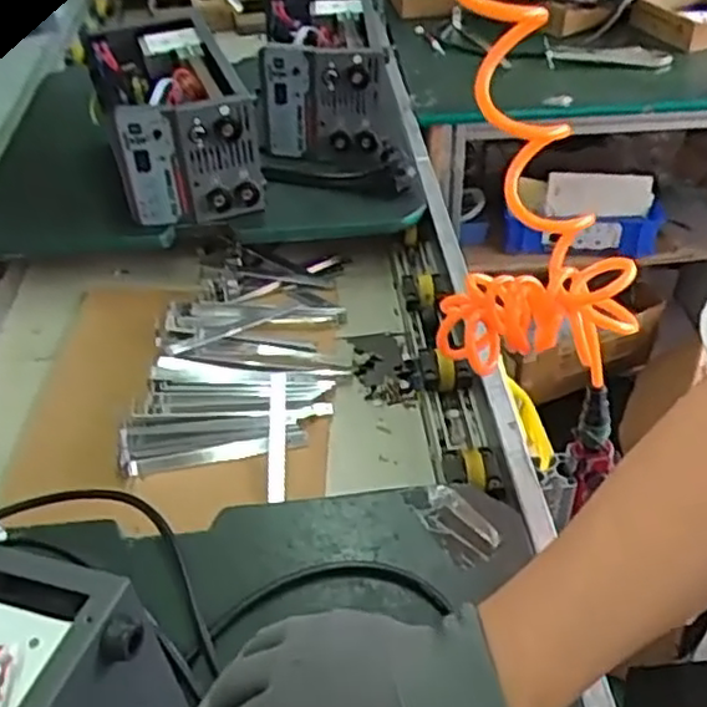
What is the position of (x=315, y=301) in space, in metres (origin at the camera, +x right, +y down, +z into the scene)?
(-0.048, -0.065, 1.021)

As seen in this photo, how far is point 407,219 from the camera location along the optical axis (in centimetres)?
103.9

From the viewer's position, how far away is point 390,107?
1.13 meters

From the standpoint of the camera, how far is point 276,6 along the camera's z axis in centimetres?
121.2

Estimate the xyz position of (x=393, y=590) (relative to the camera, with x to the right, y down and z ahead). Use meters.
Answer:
(0.031, 0.183, 0.620)

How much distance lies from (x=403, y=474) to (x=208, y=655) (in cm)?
29.8

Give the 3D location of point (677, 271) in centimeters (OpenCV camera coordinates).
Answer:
(68.5, -17.2, 168.3)

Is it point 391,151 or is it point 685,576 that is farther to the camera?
point 391,151

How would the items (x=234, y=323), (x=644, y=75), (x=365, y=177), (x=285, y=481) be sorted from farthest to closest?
(x=644, y=75) → (x=365, y=177) → (x=234, y=323) → (x=285, y=481)

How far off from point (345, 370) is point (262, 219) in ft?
0.76

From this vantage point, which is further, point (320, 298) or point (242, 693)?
point (320, 298)

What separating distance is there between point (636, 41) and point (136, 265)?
99.6 cm

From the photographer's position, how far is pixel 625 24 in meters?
1.50

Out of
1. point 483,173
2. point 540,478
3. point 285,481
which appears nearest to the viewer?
point 540,478

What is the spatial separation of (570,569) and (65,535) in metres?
0.47

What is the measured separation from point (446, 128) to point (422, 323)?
1.610 ft

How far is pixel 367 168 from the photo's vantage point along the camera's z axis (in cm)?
108.9

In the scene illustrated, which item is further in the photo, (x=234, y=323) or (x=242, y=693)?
(x=234, y=323)

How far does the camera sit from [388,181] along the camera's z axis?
41.53 inches

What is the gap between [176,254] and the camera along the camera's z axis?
108.4 centimetres

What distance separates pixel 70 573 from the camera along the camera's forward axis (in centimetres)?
45.0

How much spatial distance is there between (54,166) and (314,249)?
0.36m

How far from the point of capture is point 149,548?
0.65 metres
